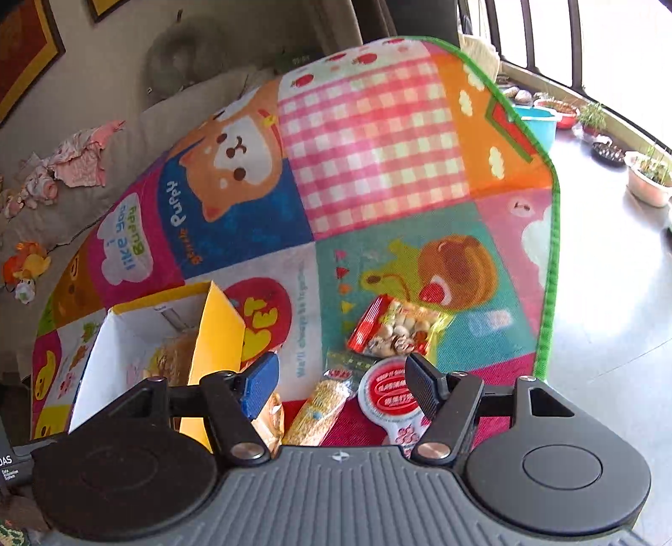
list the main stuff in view gripper, patterned mat, yellow and white box, snack packets, round red and white labelled item, couch, soft toys, potted plants, railing
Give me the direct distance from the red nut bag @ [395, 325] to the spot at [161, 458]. The distance is about 24.0 cm.
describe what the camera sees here A black gripper points at a colourful cartoon-print mat with an open yellow and white box and several snack packets on it, with a couch on the left and potted plants by a railing on the right.
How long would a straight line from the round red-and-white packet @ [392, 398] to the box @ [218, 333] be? Roughly 16.6 cm in a straight line.
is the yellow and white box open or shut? It's open, with a packet visible inside.
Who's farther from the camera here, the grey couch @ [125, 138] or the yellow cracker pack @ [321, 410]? The grey couch.
